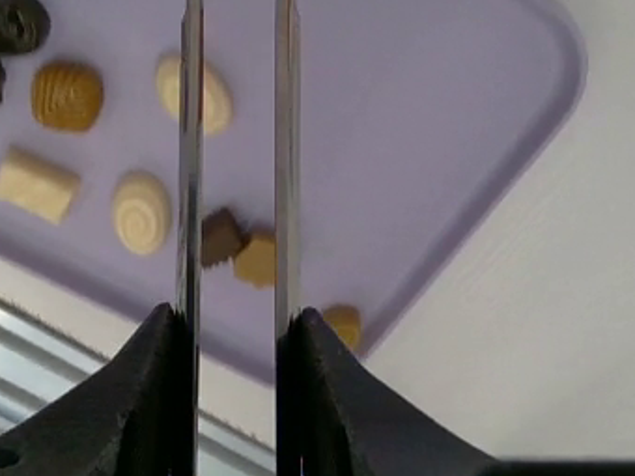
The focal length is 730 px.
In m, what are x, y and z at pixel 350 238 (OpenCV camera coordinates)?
(0.015, 0.000, 0.350)

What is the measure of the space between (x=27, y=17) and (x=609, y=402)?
354 millimetres

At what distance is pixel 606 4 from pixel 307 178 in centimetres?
14.4

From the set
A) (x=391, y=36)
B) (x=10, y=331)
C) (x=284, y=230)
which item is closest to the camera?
(x=391, y=36)

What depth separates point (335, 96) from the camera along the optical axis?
317 mm

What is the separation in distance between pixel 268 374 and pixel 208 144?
5.01 inches

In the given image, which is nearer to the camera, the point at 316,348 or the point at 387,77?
the point at 316,348

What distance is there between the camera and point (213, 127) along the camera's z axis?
1.017 feet

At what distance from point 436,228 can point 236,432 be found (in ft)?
0.528

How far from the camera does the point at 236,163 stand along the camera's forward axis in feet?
1.070

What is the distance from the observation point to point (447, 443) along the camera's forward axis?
86mm

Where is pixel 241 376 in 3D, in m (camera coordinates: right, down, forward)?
(-0.041, 0.073, 0.387)

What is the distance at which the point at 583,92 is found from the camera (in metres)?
0.329

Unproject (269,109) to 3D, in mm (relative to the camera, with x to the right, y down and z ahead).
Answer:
(-21, -56, 317)

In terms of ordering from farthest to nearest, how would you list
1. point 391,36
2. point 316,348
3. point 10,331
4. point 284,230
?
point 10,331 > point 284,230 > point 391,36 > point 316,348

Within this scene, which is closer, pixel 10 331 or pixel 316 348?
pixel 316 348

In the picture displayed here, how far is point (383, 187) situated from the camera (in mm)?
340

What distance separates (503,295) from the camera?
377 mm

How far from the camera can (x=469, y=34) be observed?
31.1 centimetres

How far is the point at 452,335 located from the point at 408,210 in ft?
0.261

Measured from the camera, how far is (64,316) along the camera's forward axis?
0.361m

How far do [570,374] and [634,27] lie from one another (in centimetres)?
18.4
